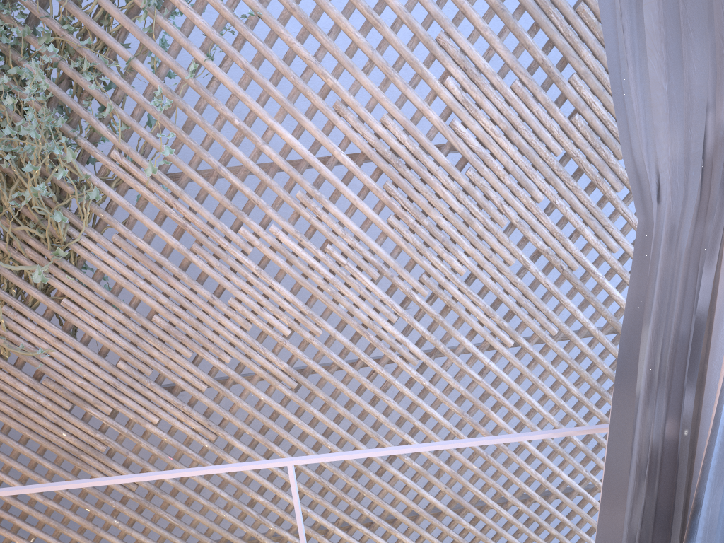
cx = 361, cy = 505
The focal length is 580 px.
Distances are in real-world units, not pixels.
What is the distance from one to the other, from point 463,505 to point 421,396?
566 millimetres

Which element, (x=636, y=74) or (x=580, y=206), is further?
(x=580, y=206)

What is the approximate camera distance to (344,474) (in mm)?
2655

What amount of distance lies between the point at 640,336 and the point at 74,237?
2.15m

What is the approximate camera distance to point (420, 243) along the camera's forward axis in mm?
2302

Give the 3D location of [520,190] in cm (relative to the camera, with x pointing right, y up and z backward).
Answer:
(62, 123, -227)

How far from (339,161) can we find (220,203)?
48 centimetres

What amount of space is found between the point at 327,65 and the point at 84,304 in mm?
1966

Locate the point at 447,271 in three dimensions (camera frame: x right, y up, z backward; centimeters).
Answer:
(35, 95, -235)

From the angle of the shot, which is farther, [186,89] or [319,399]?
[319,399]

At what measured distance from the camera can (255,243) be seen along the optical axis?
223 cm

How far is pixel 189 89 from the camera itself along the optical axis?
10.2 ft

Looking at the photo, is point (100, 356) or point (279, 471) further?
point (279, 471)

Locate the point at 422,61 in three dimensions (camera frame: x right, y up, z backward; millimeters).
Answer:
(319, 2341, -3066)

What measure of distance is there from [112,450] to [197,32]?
89.2 inches

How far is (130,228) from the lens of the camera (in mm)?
2215

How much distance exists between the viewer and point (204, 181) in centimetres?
213

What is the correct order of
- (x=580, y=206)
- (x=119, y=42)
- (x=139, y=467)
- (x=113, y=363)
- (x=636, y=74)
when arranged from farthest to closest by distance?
(x=139, y=467), (x=113, y=363), (x=580, y=206), (x=119, y=42), (x=636, y=74)

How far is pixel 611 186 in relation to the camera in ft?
7.62

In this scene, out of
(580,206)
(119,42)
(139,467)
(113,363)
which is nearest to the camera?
(119,42)

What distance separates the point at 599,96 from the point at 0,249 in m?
2.31

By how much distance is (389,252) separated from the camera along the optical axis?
3.44 meters

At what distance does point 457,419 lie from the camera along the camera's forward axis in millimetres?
3870
